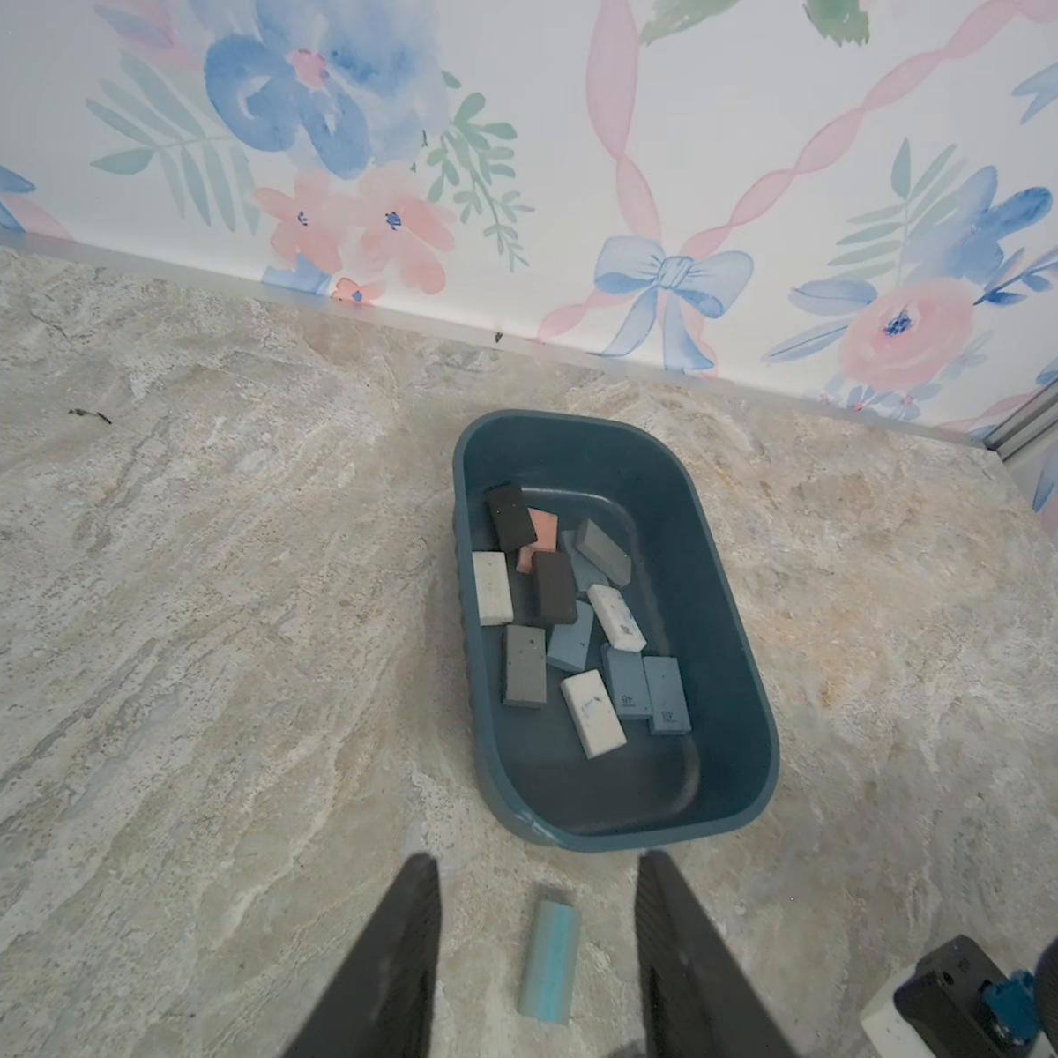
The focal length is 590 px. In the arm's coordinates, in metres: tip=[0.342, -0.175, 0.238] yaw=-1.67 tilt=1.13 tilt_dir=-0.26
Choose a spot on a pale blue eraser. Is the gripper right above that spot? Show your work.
Pale blue eraser: at (550, 967)
Spot straight below the gripper: (383, 959)
Error right in the image ≈ 0.075 m
Error up in the image ≈ -0.003 m
Image right, in the arm's axes = (cos(yaw), sin(yaw)) = (cos(-1.67), sin(-1.67)) = (-0.099, -0.995)
Image up, in the arm's axes = (-sin(yaw), cos(yaw)) = (0.995, -0.099)
Move = error right · image right + error up · image up = 0.075 · (-0.099, -0.995) + (-0.003) · (0.995, -0.099) = (-0.010, -0.074) m
Goal = tip + move = (0.342, -0.175) + (-0.010, -0.074) = (0.332, -0.249) m
Length of the move = √((-0.010)² + (-0.074)²) = 0.075 m
Lined up (within 0.02 m)? 0.075 ≥ 0.02, so no
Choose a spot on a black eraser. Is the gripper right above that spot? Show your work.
Black eraser: at (510, 516)
Spot straight below the gripper: (383, 959)
Error right in the image ≈ 0.045 m
Error up in the image ≈ 0.231 m
Image right, in the arm's axes = (cos(yaw), sin(yaw)) = (cos(-1.67), sin(-1.67)) = (-0.099, -0.995)
Image up, in the arm's axes = (-sin(yaw), cos(yaw)) = (0.995, -0.099)
Move = error right · image right + error up · image up = 0.045 · (-0.099, -0.995) + 0.231 · (0.995, -0.099) = (0.225, -0.068) m
Goal = tip + move = (0.342, -0.175) + (0.225, -0.068) = (0.567, -0.243) m
Length of the move = √(0.225² + (-0.068)²) = 0.235 m
Lined up (within 0.02 m)? 0.235 ≥ 0.02, so no
